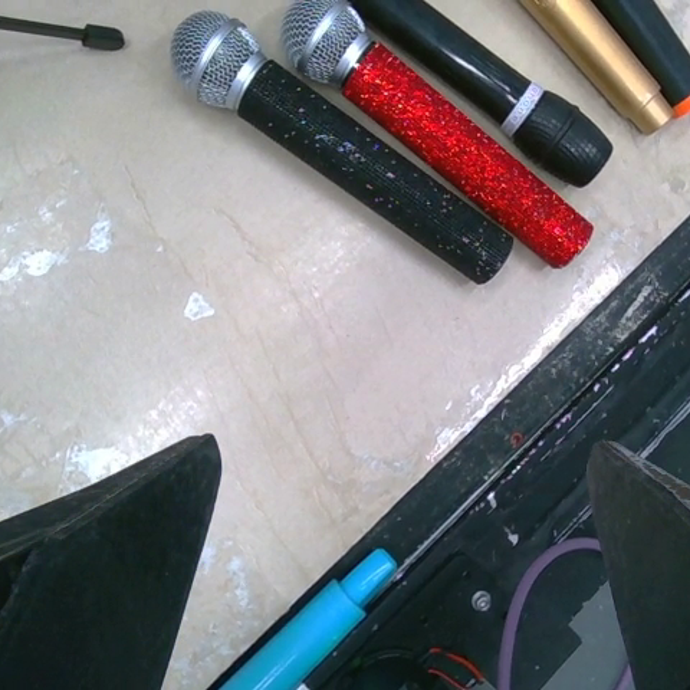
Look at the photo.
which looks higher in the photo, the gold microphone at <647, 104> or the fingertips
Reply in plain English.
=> In the photo, the gold microphone at <647, 104> appears higher than the fingertips.
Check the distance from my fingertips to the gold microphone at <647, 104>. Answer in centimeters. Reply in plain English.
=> approx 37.9 cm
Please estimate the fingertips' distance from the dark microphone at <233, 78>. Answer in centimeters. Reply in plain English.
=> Looks like 28.6 cm.
